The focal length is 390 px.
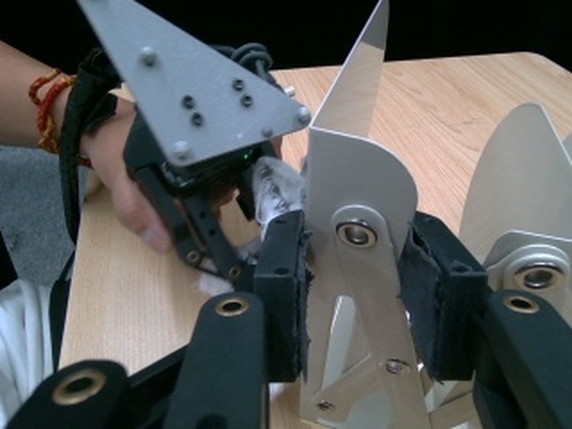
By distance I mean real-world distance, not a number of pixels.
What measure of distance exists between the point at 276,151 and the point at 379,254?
143 mm

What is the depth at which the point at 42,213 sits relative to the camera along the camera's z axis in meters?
1.164

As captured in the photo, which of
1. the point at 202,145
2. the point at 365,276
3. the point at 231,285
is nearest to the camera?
the point at 365,276

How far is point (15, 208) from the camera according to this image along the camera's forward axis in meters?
1.179

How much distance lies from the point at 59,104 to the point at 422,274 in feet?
0.832

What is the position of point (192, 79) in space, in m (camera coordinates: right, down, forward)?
(-0.034, -0.049, 0.145)

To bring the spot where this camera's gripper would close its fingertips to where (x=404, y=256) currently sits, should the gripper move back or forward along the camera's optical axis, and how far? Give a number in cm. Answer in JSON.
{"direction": "back", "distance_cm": 2.4}

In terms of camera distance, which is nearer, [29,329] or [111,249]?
[111,249]

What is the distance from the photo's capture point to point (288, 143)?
1.202ft

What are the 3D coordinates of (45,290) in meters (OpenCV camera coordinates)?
(-0.204, 0.065, 0.349)

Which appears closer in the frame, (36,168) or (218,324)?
(218,324)

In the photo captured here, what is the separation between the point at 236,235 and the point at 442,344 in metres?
0.225

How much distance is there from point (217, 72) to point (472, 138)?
318 millimetres

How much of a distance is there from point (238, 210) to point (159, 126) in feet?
0.544

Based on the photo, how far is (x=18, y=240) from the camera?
1094 mm

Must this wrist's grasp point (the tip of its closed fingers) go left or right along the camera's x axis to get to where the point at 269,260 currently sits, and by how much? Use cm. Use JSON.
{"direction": "left", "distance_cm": 2.2}

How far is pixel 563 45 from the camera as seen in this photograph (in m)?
1.225

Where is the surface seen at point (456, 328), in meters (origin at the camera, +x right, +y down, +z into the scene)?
(0.032, 0.022, 0.071)

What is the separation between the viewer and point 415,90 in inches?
17.70

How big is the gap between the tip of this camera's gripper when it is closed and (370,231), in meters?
0.029

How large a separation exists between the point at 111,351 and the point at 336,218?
19.3cm

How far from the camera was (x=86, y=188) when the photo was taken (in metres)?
0.323

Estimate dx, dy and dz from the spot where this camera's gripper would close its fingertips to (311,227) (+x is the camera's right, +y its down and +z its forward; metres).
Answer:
(-0.013, -0.003, -0.022)

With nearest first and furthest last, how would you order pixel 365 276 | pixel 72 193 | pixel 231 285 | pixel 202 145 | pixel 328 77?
pixel 365 276 → pixel 202 145 → pixel 231 285 → pixel 72 193 → pixel 328 77

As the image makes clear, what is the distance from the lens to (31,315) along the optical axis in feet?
1.024

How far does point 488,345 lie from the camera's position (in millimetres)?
64

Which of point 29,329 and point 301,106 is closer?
point 301,106
